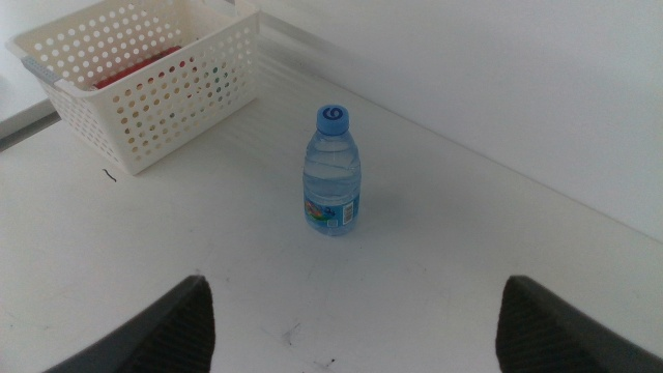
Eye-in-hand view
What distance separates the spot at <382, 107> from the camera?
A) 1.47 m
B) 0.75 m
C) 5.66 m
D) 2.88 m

B) 0.75 m

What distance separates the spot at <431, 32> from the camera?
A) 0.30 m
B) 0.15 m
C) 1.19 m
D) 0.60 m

D) 0.60 m

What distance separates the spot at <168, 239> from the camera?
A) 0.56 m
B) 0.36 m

A) 0.56 m

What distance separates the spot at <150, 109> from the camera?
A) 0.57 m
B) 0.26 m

A) 0.57 m

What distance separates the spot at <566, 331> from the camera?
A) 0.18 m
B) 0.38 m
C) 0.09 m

C) 0.09 m

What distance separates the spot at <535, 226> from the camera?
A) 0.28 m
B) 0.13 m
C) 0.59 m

C) 0.59 m

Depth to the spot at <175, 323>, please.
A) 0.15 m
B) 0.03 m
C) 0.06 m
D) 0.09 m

D) 0.09 m

